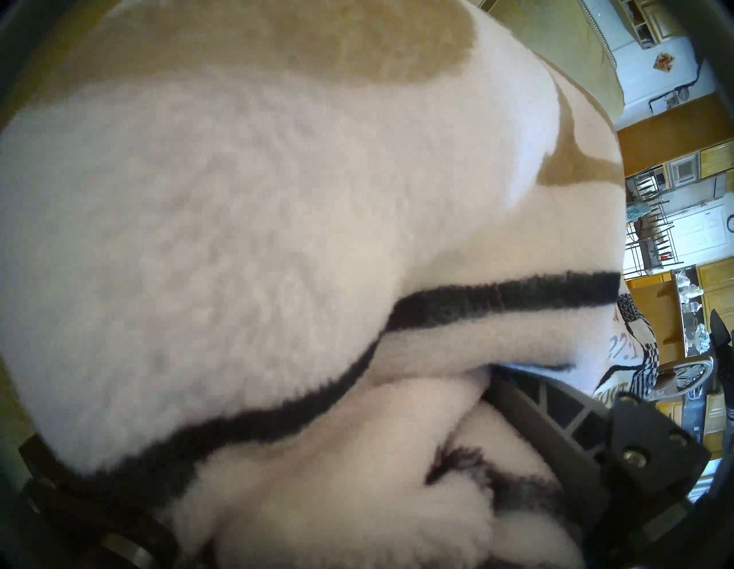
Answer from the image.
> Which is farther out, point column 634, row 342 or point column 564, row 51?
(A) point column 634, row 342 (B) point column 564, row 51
(B) point column 564, row 51
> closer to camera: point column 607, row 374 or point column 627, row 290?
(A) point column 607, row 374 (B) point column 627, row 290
(A) point column 607, row 374
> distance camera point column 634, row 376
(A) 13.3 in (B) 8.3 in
(A) 13.3 in
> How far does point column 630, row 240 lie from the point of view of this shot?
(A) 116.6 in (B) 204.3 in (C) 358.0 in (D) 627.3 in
(A) 116.6 in
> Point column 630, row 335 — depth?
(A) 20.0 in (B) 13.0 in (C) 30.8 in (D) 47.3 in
(B) 13.0 in
